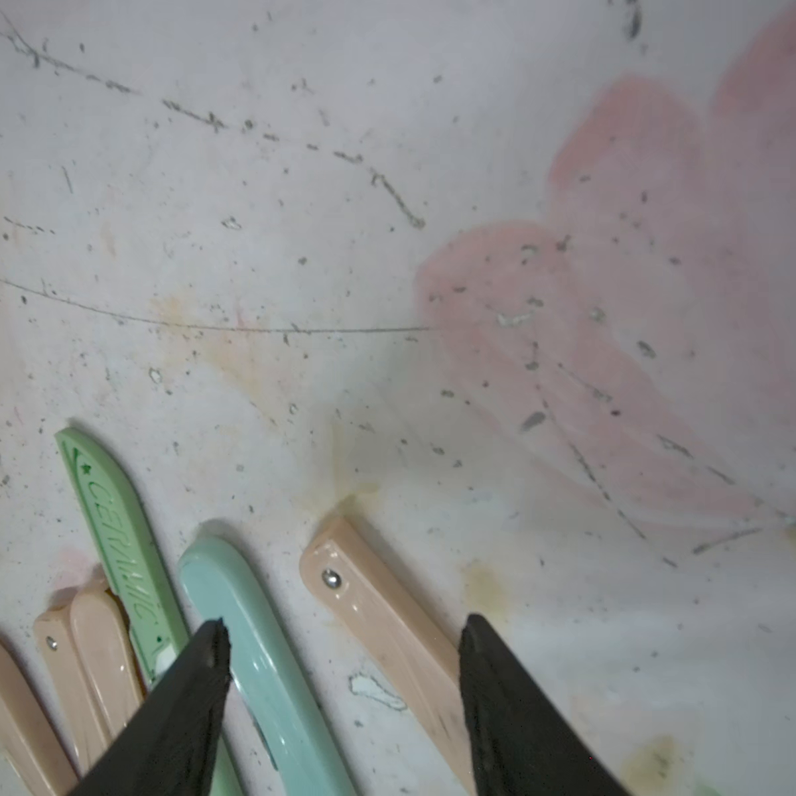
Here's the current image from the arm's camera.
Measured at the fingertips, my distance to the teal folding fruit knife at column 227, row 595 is 5.4 cm.
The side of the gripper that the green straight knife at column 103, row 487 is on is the left.
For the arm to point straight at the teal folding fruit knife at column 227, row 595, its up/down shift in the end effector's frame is 2.5 cm down.
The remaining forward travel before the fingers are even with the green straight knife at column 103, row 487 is 5.7 cm.
